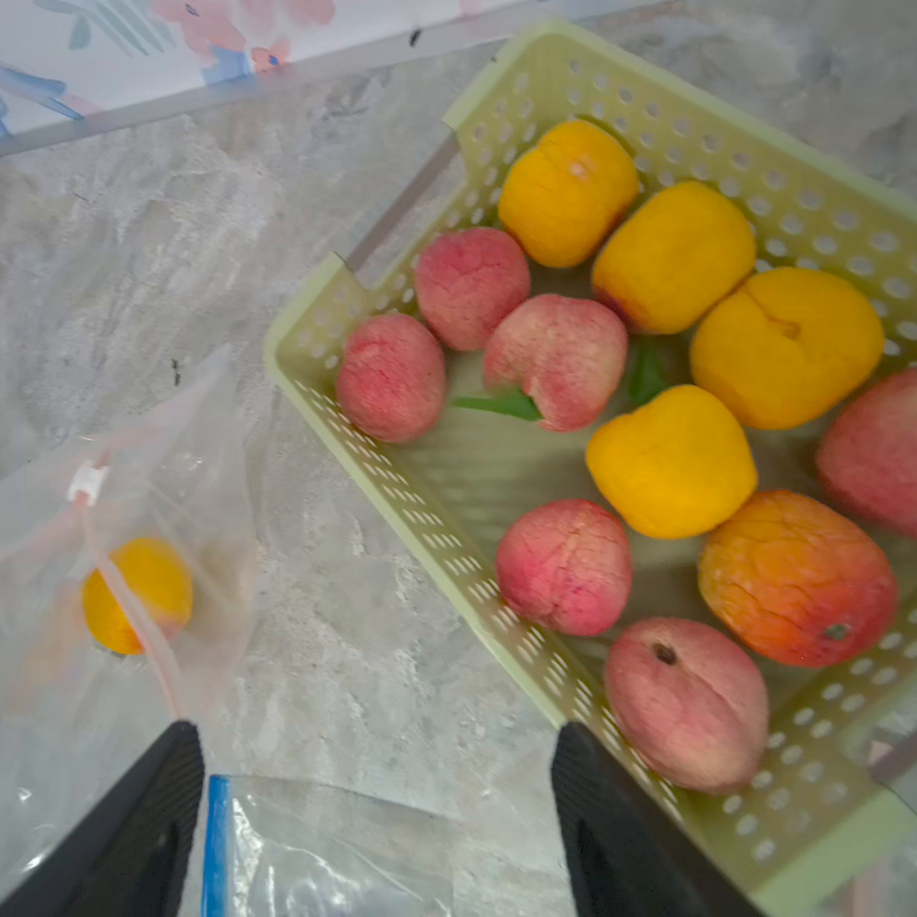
Prompt: If the frame were rotated by two half-turns, where would the yellow fruit near <569, 189> sit relative to the orange-red peach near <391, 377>, left or right?
A: right
B: left
Response: A

Prompt: Of the orange-red peach and the yellow fruit near <569, 189>, how many sit further right in the photo than the yellow fruit near <569, 189>: one or none?
A: one
B: none
Response: B

Prompt: Suppose the planner flips the frame vertically. Which side, left or right, holds the pale green basket near <814, 819>?
A: right
B: left
Response: A

Prompt: Suppose the pale green basket near <814, 819> gets nudged to the right in the picture; would it end up more centred?
A: no
B: yes
Response: A

